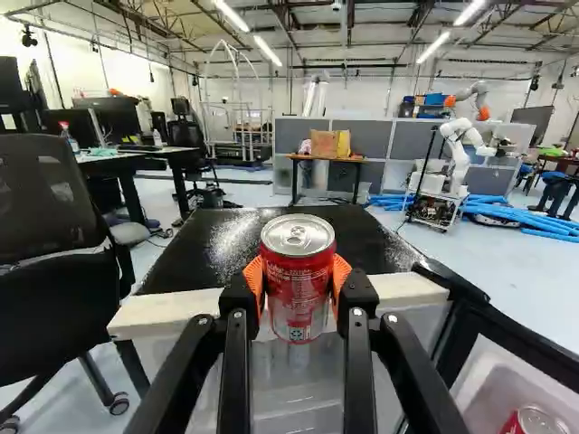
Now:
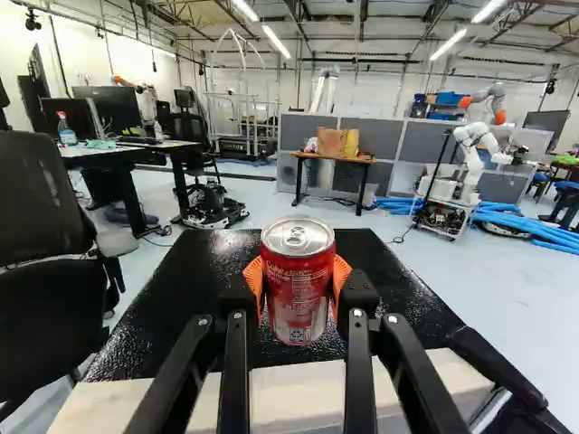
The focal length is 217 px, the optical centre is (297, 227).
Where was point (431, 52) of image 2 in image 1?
[417, 56]
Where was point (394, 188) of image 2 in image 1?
[387, 186]
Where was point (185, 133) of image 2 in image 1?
[183, 140]
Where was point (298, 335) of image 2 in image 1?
moved
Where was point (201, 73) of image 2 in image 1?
[194, 84]
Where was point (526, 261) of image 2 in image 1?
[516, 248]
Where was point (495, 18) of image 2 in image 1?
[476, 20]
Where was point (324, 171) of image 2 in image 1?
[318, 172]
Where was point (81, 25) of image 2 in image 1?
[76, 41]
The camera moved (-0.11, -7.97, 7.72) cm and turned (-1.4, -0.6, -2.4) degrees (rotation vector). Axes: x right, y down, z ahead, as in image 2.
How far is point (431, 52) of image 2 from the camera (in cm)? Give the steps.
Same point in image 1: (417, 56)
Lens distortion: small
Corrected for the turn = (417, 56) rotated by (1.4, 0.6, 2.4) degrees = (430, 52)
Disparity in x = 430 - 431 = -1 px, too small to triangulate
Depth ≈ 600.4 cm
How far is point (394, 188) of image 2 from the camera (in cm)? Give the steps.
Same point in image 1: (387, 186)
Lens distortion: small
Corrected for the turn = (387, 186) rotated by (1.4, 0.6, 2.4) degrees = (392, 184)
Disparity in y = 184 - 188 = -4 px, too small to triangulate
Depth ≈ 318.3 cm
